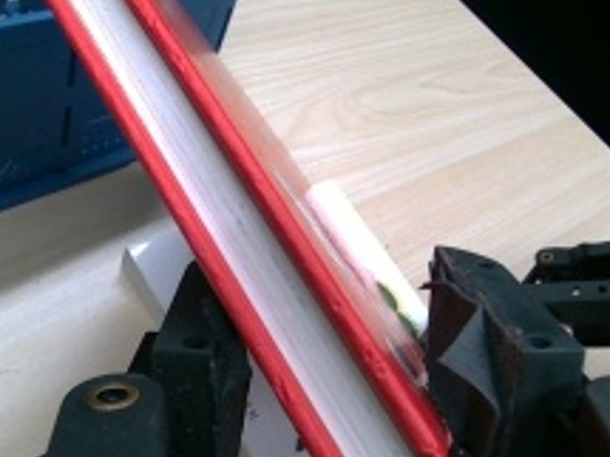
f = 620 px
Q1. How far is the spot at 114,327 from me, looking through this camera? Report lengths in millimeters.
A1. approximately 265 millimeters

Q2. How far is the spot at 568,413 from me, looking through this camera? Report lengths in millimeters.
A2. approximately 76 millimeters

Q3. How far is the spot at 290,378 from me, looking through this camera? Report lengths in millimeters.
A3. approximately 83 millimeters

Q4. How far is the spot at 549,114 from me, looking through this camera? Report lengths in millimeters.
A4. approximately 518 millimeters

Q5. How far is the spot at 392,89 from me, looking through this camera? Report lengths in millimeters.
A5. approximately 456 millimeters

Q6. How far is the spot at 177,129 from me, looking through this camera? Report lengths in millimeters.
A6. approximately 101 millimeters

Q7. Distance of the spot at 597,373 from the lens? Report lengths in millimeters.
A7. approximately 358 millimeters

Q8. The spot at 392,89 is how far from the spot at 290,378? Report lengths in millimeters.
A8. approximately 397 millimeters

